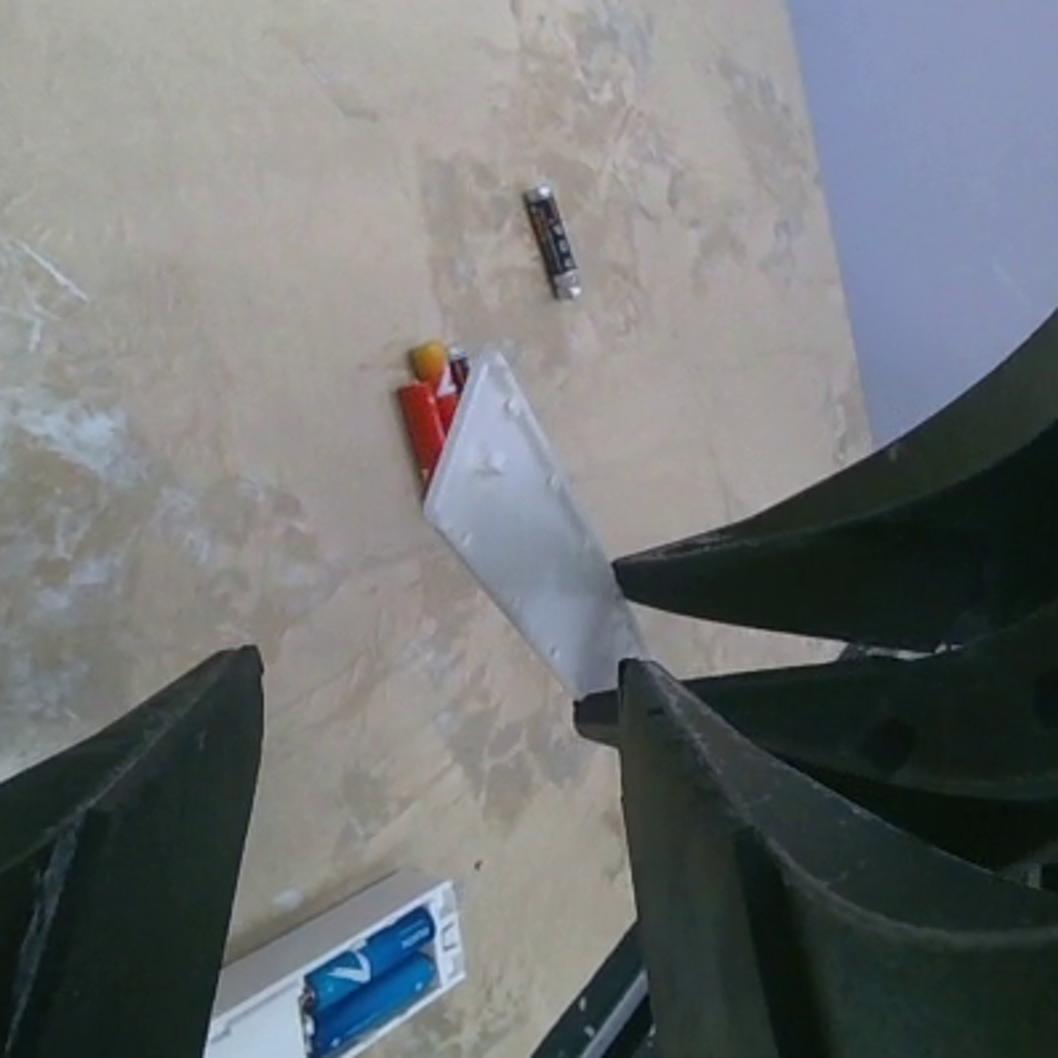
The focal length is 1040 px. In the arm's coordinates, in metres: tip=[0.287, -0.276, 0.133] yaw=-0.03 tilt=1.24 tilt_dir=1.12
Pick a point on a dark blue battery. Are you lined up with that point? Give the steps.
Dark blue battery: at (366, 1008)
Going straight down, the gripper lands at: (22, 693)
Gap right in the picture ≈ 0.087 m
Gap up in the picture ≈ -0.077 m
Picture right, in the arm's axes = (cos(yaw), sin(yaw)) = (cos(-0.03), sin(-0.03)) = (1.000, -0.030)
Picture up, in the arm's axes = (-sin(yaw), cos(yaw)) = (0.030, 1.000)
Move = gap right × picture right + gap up × picture up = 0.087 × (1.000, -0.030) + (-0.077) × (0.030, 1.000) = (0.085, -0.080) m
New position = tip + move = (0.287, -0.276) + (0.085, -0.080) = (0.372, -0.356) m
Distance to move = √(0.085² + (-0.080)²) = 0.117 m
Lined up (within 0.02 m)? 0.117 ≥ 0.02, so no
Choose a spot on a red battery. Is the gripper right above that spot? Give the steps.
Red battery: at (419, 414)
Going straight down, the gripper lands at: (22, 693)
Gap right in the picture ≈ 0.115 m
Gap up in the picture ≈ 0.089 m
Picture right, in the arm's axes = (cos(yaw), sin(yaw)) = (cos(-0.03), sin(-0.03)) = (1.000, -0.030)
Picture up, in the arm's axes = (-sin(yaw), cos(yaw)) = (0.030, 1.000)
Move = gap right × picture right + gap up × picture up = 0.115 × (1.000, -0.030) + 0.089 × (0.030, 1.000) = (0.118, 0.086) m
New position = tip + move = (0.287, -0.276) + (0.118, 0.086) = (0.405, -0.190) m
Distance to move = √(0.118² + 0.086²) = 0.146 m
Lined up (within 0.02 m)? 0.146 ≥ 0.02, so no
